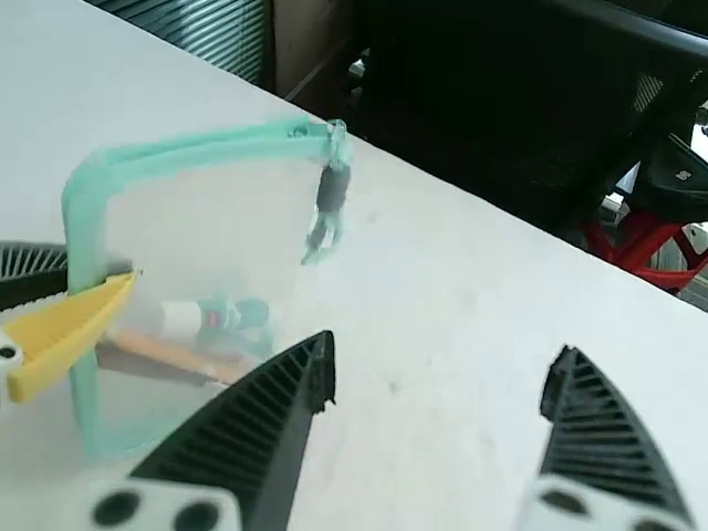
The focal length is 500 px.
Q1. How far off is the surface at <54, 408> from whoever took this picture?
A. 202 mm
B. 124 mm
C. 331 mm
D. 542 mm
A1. C

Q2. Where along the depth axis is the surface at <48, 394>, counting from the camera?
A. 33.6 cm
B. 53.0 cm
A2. A

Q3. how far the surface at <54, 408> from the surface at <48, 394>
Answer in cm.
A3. 1.2 cm

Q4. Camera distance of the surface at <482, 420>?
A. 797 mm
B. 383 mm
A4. B

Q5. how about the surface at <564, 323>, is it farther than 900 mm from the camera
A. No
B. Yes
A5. A

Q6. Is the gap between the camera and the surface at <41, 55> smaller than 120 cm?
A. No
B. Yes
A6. B

